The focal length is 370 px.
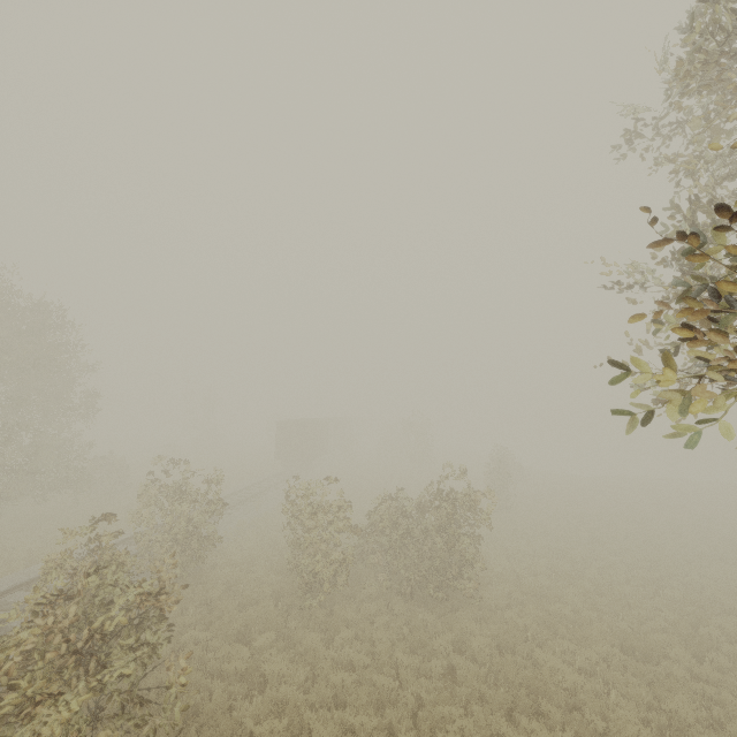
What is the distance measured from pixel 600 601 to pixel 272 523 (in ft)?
49.9

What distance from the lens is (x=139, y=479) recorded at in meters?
30.5

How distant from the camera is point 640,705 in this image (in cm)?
857

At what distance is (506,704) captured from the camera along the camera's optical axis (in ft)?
27.3

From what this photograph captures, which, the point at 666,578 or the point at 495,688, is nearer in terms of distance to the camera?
the point at 495,688

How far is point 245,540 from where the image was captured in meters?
18.0

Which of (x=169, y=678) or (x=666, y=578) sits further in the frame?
(x=666, y=578)

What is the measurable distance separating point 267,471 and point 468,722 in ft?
99.9

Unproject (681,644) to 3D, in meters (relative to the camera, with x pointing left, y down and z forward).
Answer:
(-8.95, 7.90, 10.55)

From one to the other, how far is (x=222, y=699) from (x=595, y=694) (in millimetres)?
8886

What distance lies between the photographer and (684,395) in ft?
7.47

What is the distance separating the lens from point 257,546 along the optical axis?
1756 cm

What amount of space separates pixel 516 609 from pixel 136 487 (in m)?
27.3

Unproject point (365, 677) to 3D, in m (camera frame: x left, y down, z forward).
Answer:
(0.07, 7.65, 9.12)

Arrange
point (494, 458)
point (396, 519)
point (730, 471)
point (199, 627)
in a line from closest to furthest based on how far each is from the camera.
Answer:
point (199, 627)
point (396, 519)
point (494, 458)
point (730, 471)

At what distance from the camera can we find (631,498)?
3127 centimetres

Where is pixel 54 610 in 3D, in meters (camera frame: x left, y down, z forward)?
(4.97, 3.84, 5.84)

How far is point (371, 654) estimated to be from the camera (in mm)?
10133

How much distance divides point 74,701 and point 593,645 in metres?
12.3

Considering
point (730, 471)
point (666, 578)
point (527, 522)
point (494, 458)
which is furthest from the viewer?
point (730, 471)

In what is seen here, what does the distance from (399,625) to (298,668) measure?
3.44 m

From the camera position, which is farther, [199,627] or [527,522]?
[527,522]
